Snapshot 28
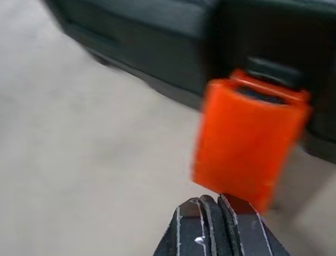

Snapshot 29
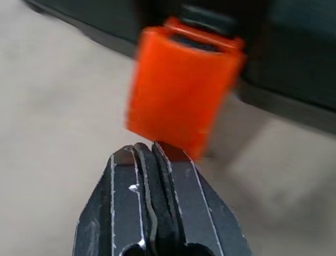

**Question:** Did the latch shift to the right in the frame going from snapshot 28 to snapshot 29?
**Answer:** no

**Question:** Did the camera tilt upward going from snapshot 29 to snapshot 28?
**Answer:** yes

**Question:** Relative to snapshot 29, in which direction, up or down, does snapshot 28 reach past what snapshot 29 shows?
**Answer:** up

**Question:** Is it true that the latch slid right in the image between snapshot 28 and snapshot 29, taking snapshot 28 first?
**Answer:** no

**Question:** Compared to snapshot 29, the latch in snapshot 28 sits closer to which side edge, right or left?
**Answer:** right

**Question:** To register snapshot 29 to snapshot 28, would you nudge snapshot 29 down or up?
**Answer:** down

